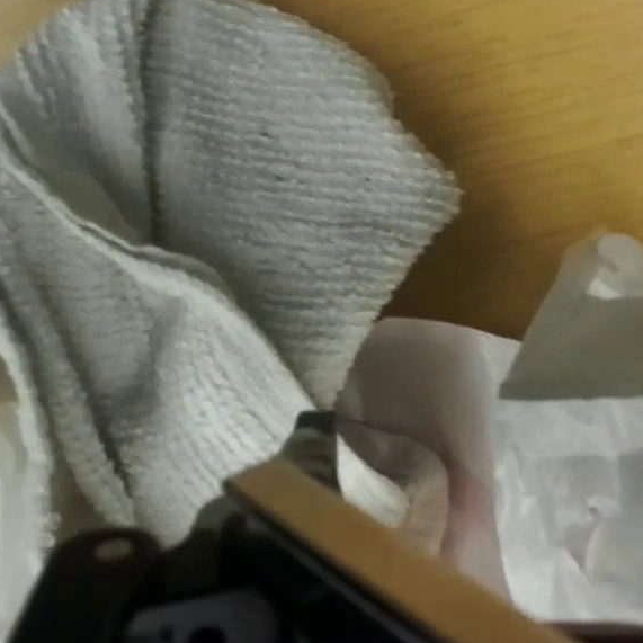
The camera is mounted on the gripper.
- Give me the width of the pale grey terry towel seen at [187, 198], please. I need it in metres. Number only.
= 0.134
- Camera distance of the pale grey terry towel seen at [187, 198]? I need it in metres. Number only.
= 0.241
